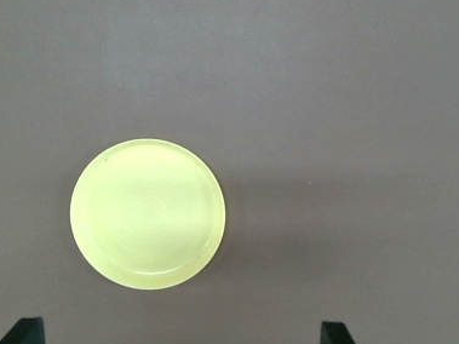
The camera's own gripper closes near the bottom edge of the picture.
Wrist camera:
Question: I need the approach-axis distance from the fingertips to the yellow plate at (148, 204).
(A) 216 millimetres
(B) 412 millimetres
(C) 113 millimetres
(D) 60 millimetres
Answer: (B) 412 millimetres

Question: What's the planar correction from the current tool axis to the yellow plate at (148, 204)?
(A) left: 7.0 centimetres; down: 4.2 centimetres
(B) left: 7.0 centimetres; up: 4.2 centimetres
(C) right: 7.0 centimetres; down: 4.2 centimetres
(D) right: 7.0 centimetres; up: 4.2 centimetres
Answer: (A) left: 7.0 centimetres; down: 4.2 centimetres

